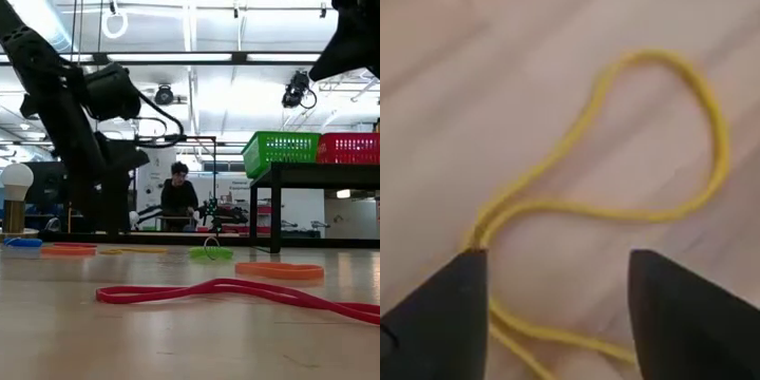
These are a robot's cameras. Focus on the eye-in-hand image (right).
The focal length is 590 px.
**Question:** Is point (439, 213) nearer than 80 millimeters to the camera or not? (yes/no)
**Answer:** No

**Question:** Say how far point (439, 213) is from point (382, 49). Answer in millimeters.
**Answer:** 40 millimeters

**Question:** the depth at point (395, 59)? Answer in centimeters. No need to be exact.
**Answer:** 13 centimeters

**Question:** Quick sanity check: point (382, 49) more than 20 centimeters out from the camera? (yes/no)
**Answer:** No

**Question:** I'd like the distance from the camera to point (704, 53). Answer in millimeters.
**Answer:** 155 millimeters

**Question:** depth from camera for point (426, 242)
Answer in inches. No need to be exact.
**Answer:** 5 inches

